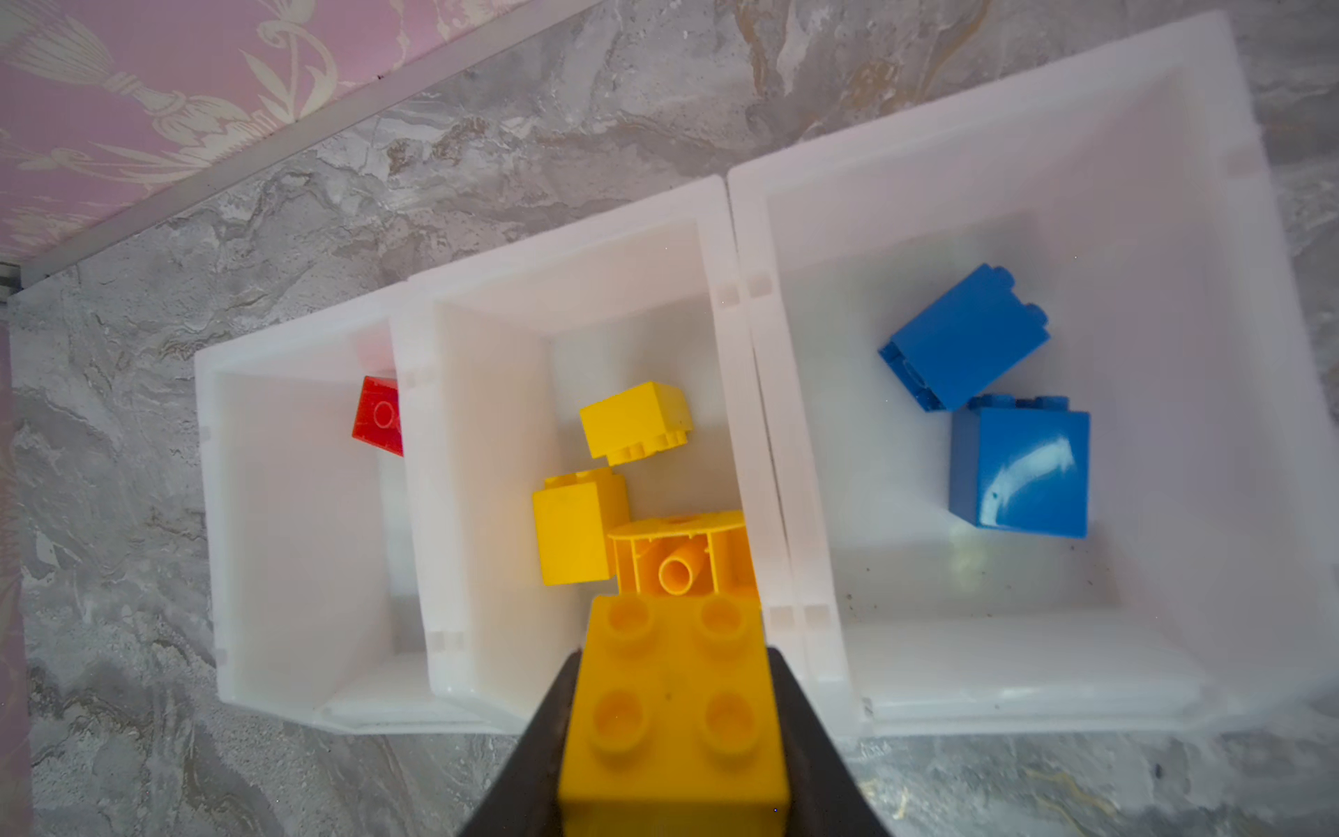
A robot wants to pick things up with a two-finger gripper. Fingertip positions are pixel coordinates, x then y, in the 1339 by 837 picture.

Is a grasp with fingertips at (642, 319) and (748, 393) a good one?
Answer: No

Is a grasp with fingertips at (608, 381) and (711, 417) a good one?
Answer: No

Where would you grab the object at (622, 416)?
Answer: [[635, 375], [667, 480]]

